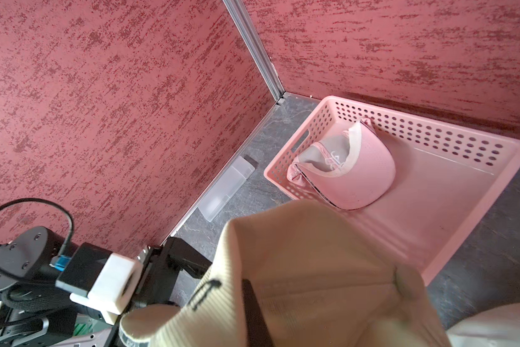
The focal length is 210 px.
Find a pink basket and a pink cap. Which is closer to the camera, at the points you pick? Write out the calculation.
Pink basket: at (456, 144), depth ≈ 36.7 cm
Pink cap: at (355, 170), depth ≈ 46.7 cm
Compare the depths: 36.7 < 46.7
Answer: pink basket
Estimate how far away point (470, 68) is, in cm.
33.5
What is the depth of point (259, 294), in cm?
10.8
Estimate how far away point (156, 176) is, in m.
0.686
